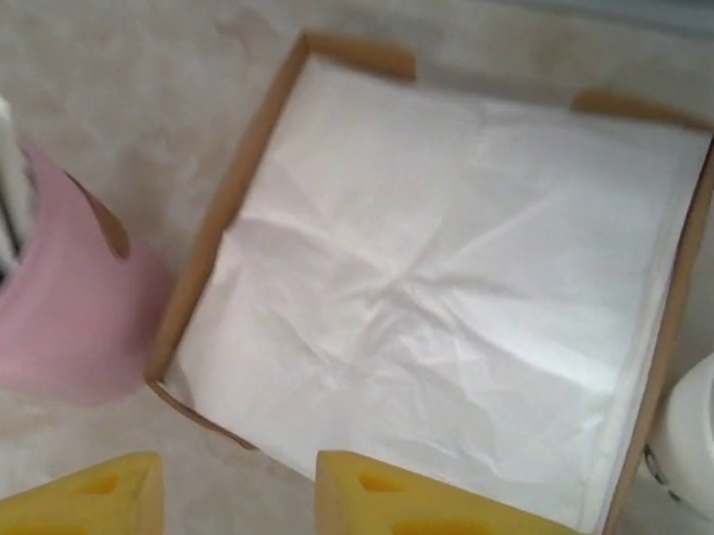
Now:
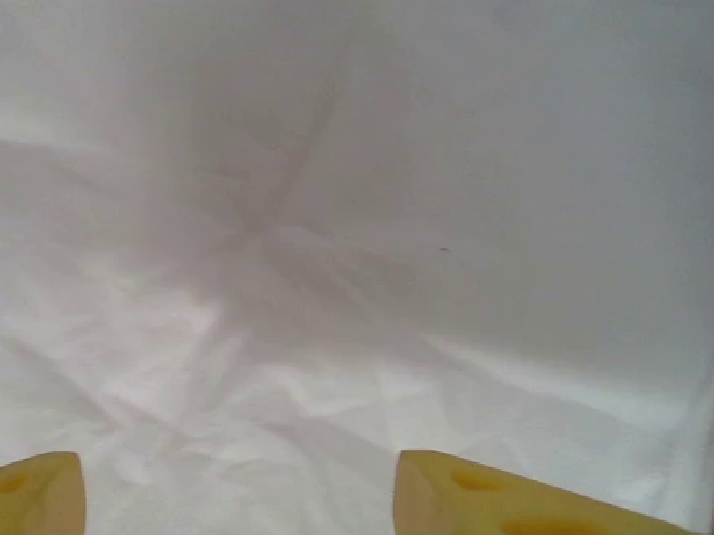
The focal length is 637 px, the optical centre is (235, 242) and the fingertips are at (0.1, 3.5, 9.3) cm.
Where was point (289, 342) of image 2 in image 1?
[412, 327]
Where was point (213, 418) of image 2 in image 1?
[372, 358]
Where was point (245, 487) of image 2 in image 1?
[387, 387]
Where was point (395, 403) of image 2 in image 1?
[463, 362]
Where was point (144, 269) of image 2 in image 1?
[339, 290]
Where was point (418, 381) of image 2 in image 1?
[476, 353]
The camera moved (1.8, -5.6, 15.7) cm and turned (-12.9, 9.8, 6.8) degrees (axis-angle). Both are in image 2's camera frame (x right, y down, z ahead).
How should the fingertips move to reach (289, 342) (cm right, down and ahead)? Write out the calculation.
Same point in image 1: (412, 327)
Lens distortion: small
With the camera's turn undone = (412, 327) rotated by (12.9, -9.8, -6.8) degrees = (299, 168)
Disparity in y = 168 - 342 = -174 px
Pixels from centre = 168 - 242 = -74 px
Depth = (focal length * move down - pixels from centre * move ahead) / disparity = (637 * (-5.6) - (-74) * 15.7) / (-174) = (-3567.2 - (-1161.8)) / (-174) = -2405.4 / (-174) = 13.8 cm
Right of the camera = (x - centre x) * depth / focal length = (289 - 235) * 13.8 / 637 = 1.2 cm
Down from the camera = (y - centre y) * depth / focal length = (342 - 242) * 13.8 / 637 = 2.2 cm
Offset = (right, down, depth) - fingertips = (1.2, 2.2, 13.8) - (0.1, 3.5, 9.3) = (1.1, -1.3, 4.5) cm
Between the fingers? no
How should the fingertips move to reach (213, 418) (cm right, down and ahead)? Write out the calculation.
Same point in image 1: (372, 358)
Lens distortion: small
With the camera's turn undone = (372, 358) rotated by (12.9, -9.8, -6.8) degrees = (264, 202)
Disparity in y = 202 - 418 = -216 px
Pixels from centre = 202 - 242 = -40 px
Depth = (focal length * move down - pixels from centre * move ahead) / disparity = (637 * (-5.6) - (-40) * 15.7) / (-216) = (-3567.2 - (-628)) / (-216) = -2939.2 / (-216) = 13.6 cm
Right of the camera = (x - centre x) * depth / focal length = (213 - 235) * 13.6 / 637 = -0.5 cm
Down from the camera = (y - centre y) * depth / focal length = (418 - 242) * 13.6 / 637 = 3.8 cm
Offset = (right, down, depth) - fingertips = (-0.5, 3.8, 13.6) - (0.1, 3.5, 9.3) = (-0.6, 0.3, 4.3) cm
Between the fingers? no
